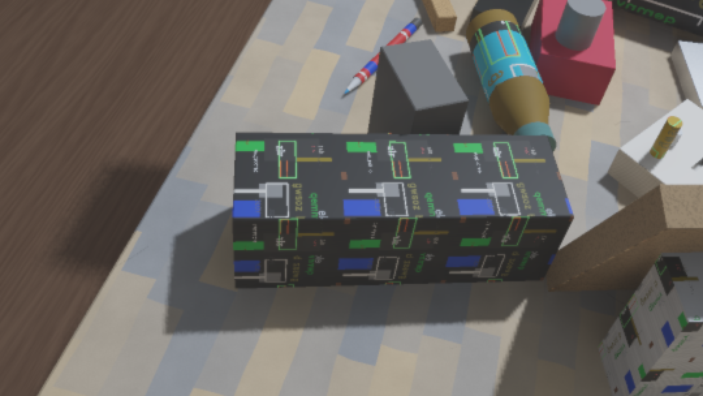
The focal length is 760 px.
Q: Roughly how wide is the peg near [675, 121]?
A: 1.1 cm
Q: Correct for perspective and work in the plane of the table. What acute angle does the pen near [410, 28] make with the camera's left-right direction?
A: 57°
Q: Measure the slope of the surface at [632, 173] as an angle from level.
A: 90°
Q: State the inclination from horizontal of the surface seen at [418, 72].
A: 0°
